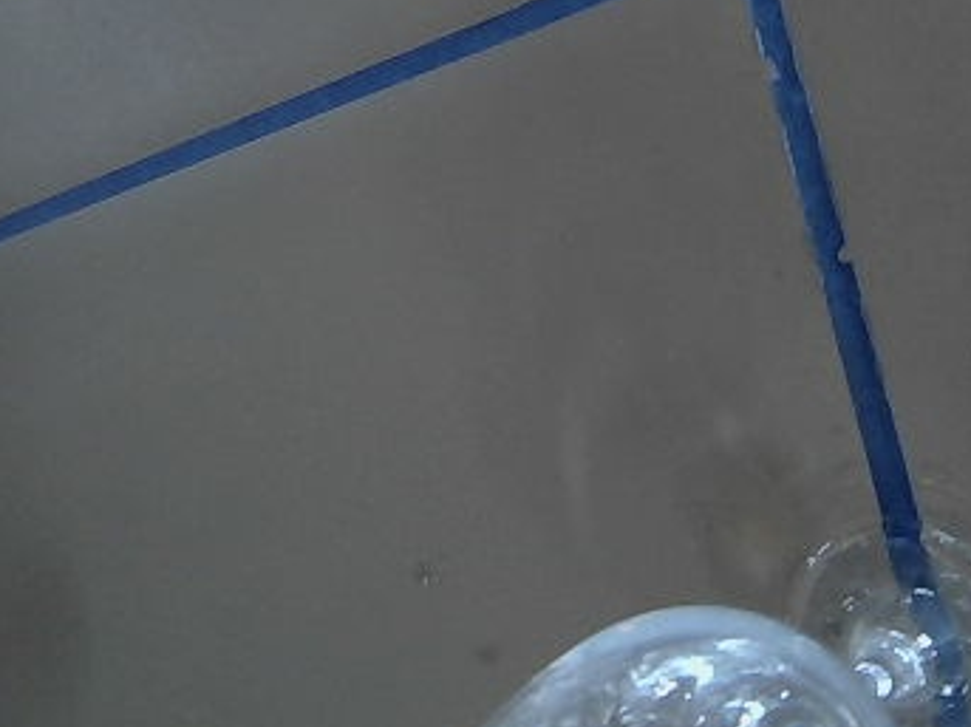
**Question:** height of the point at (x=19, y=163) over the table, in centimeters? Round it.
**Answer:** Around 0 centimetres

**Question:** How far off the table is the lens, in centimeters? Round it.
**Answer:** Around 37 centimetres

